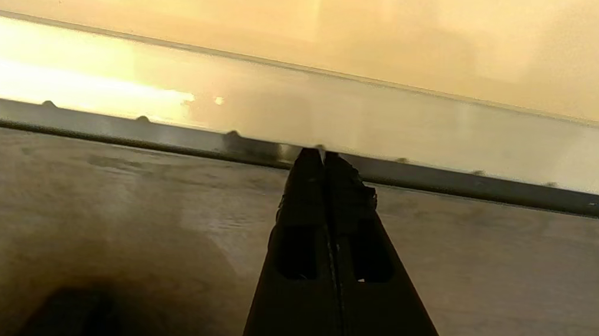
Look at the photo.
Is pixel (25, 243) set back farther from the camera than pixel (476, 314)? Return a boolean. false
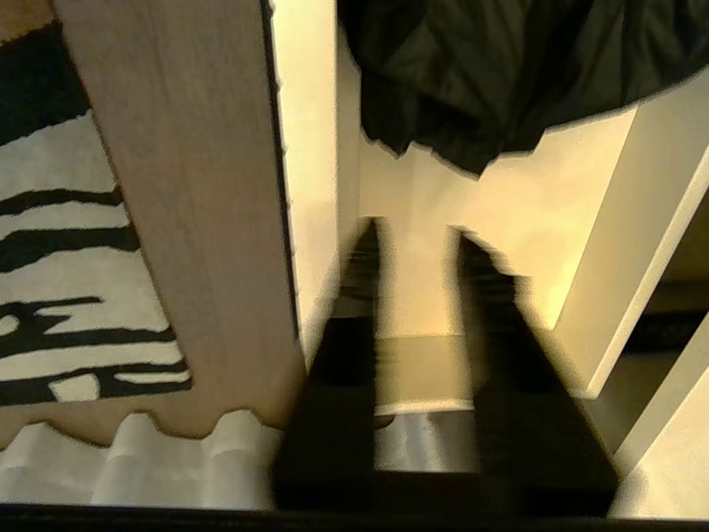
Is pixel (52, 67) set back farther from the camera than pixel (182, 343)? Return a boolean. false
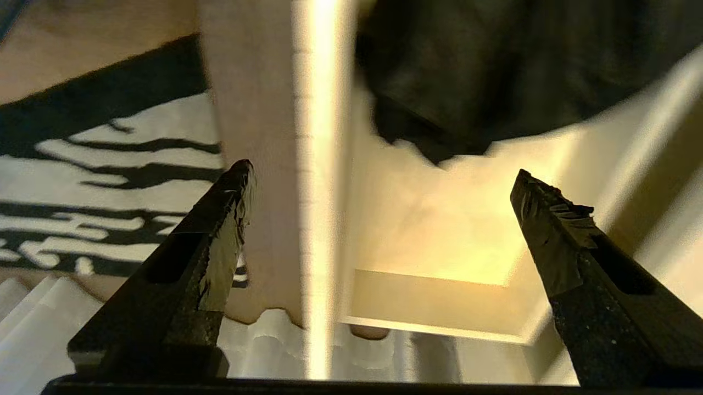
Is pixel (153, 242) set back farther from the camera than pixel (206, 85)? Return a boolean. true
